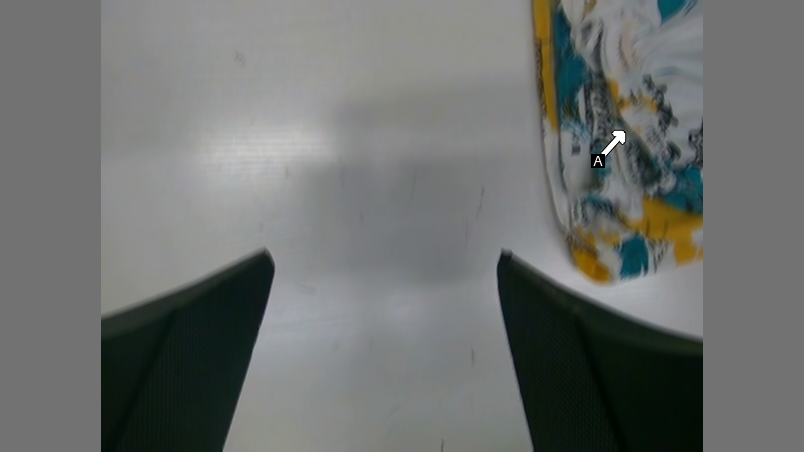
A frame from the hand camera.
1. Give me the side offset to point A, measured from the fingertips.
right: 170 mm
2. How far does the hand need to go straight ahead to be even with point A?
148 mm
